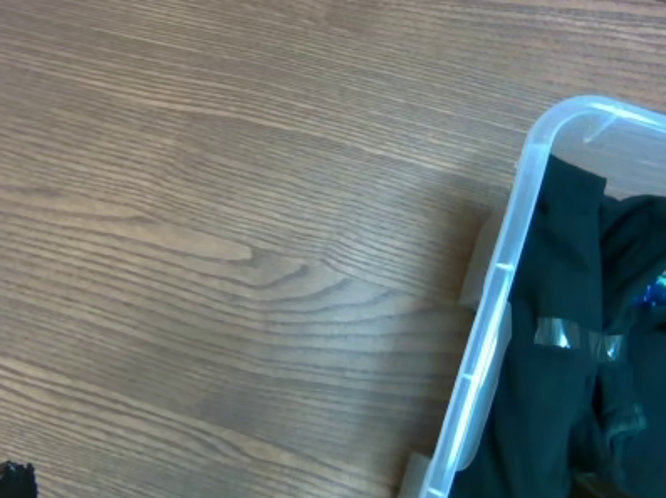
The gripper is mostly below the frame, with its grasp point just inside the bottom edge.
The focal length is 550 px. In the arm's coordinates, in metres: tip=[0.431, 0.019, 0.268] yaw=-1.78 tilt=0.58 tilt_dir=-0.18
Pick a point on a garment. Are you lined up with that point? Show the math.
Garment: pixel (581, 403)
Spot straight below the gripper: (301, 402)
Gap right in the picture ≈ 0.133 m
Gap up in the picture ≈ 0.007 m
Picture right, in the arm's axes = (cos(yaw), sin(yaw)) = (cos(-1.78), sin(-1.78)) = (-0.208, -0.978)
Picture up, in the arm's axes = (-sin(yaw), cos(yaw)) = (0.978, -0.208)
Move = gap right · picture right + gap up · picture up = 0.133 · (-0.208, -0.978) + 0.007 · (0.978, -0.208) = (-0.021, -0.132) m
Target = tip + move = (0.431, 0.019) + (-0.021, -0.132) = (0.410, -0.113) m
Distance to move = √((-0.021)² + (-0.132)²) = 0.134 m
Lined up (within 0.02 m)? 0.134 ≥ 0.02, so no
